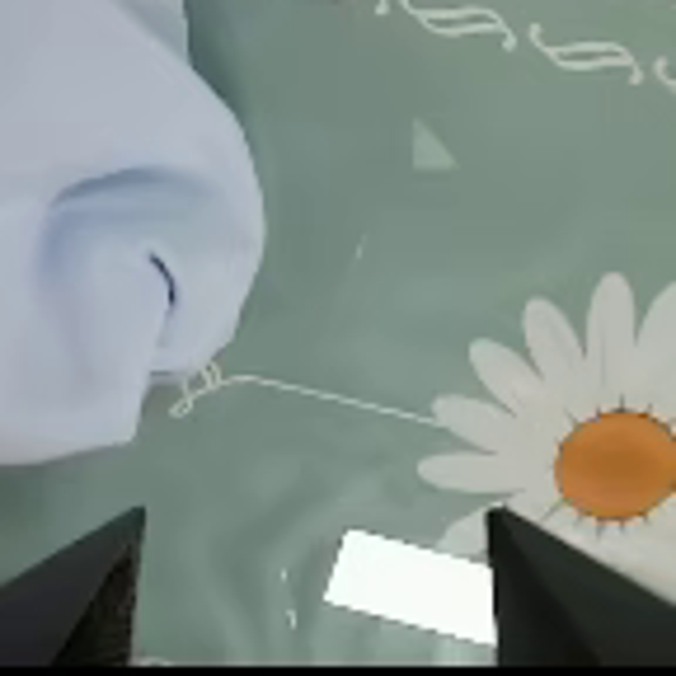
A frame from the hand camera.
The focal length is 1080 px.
- How far from the camera would you say the spot at pixel <528, 330> is?
A) 711 millimeters
B) 476 millimeters
C) 319 millimeters
D) 214 millimeters
- C
- What's the extra depth of the spot at pixel <509, 82> beyond the spot at pixel <528, 551>?
A) 119 millimeters
B) 60 millimeters
- A
- Please tell me the depth of the spot at pixel <373, 194> as seen from the camera.
A) 584 millimeters
B) 304 millimeters
C) 1121 millimeters
D) 158 millimeters
- B
- Estimate the real-world distance between the spot at pixel <373, 194> and the spot at pixel <434, 133>.
A) 42 millimeters
B) 24 millimeters
- B
- how far away is the spot at pixel <438, 377> from the camera in this shot
A) 149 millimeters
B) 325 millimeters
C) 479 millimeters
D) 220 millimeters
- B
